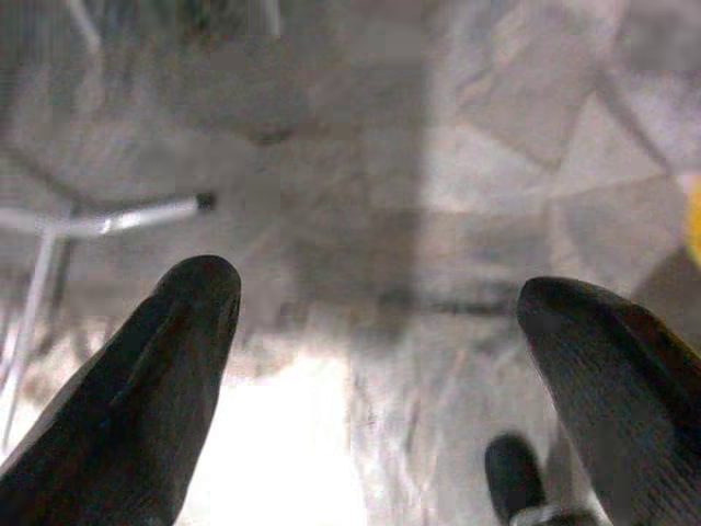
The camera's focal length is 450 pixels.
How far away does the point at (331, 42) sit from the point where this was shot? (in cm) 81.3 centimetres
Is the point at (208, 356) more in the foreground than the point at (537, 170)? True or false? true
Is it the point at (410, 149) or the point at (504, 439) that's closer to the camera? the point at (504, 439)
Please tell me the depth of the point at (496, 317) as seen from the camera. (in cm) 64.4 centimetres
